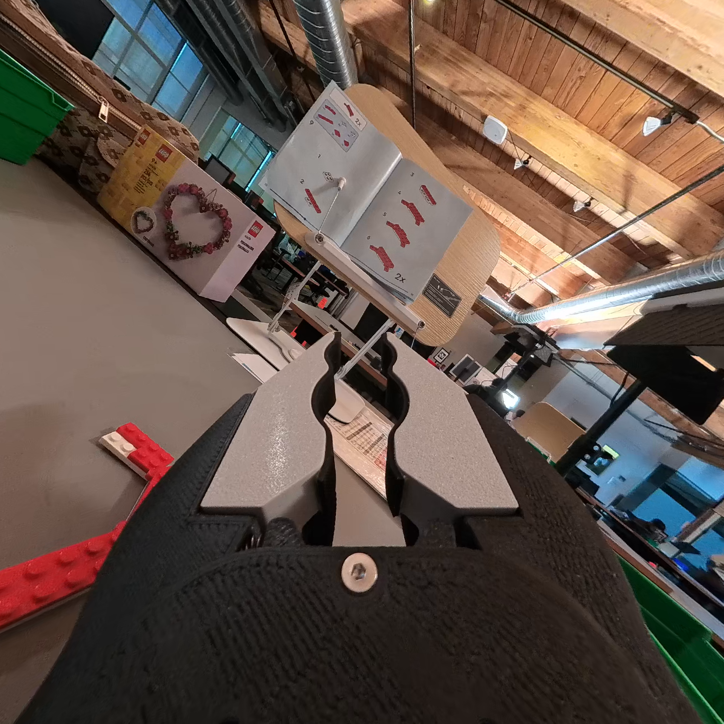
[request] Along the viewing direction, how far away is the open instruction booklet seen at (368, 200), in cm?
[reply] 41.9 cm
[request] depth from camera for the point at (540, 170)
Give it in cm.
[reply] 362.0 cm
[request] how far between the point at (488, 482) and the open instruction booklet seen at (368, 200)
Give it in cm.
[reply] 43.1 cm
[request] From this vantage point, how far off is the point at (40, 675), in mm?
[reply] 89 mm
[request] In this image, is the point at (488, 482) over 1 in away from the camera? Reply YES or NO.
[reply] YES
